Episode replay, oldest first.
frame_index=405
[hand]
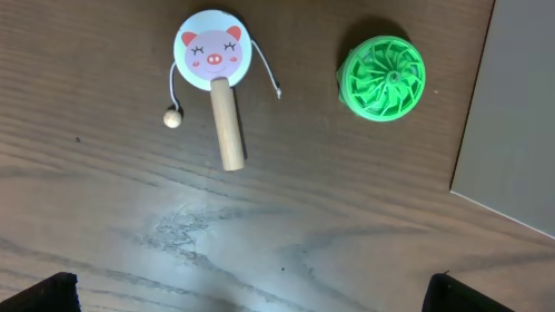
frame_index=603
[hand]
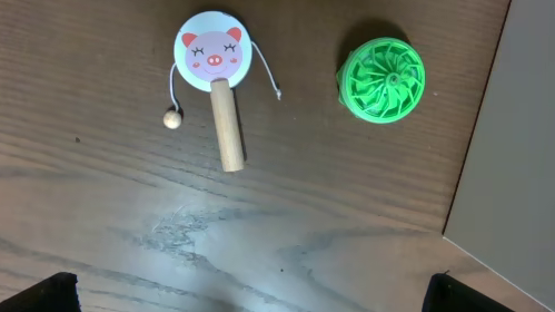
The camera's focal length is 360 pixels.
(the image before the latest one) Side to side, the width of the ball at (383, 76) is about 53mm.
